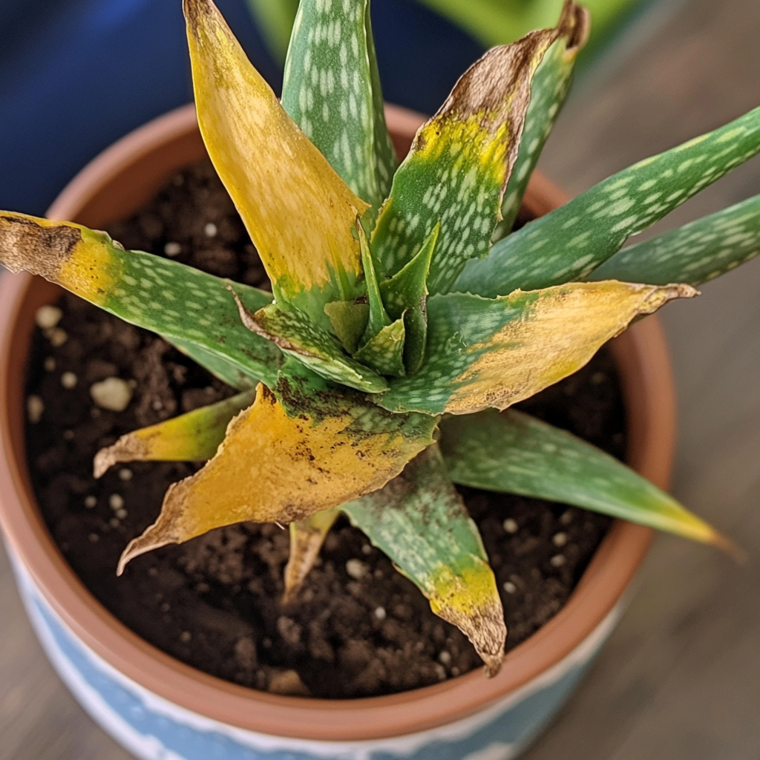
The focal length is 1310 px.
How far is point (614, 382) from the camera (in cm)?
38.2
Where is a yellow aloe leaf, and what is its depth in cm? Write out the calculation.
Location: (289, 460)
Endpoints: (121, 558), (431, 416)
Apparent size = sqrt((431 - 121)^2 + (558 - 416)^2) = 341 px
True size ≈ 6.7 cm
Distance from the camera = focal length * true size / apparent size = 1310 * 6.7 / 341 = 25.7 cm
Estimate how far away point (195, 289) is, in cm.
27.2
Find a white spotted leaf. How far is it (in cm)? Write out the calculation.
Location: (559, 473)
Endpoints: (441, 430), (730, 545)
Apparent size = sqrt((730 - 441)^2 + (545 - 430)^2) = 311 px
True size ≈ 7.6 cm
Distance from the camera = focal length * true size / apparent size = 1310 * 7.6 / 311 = 32.0 cm
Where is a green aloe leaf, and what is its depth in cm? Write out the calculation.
Location: (516, 342)
Endpoints: (379, 399), (687, 285)
Apparent size = sqrt((687 - 379)^2 + (399 - 285)^2) = 328 px
True size ≈ 6.2 cm
Distance from the camera = focal length * true size / apparent size = 1310 * 6.2 / 328 = 24.8 cm
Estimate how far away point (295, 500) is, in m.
0.261
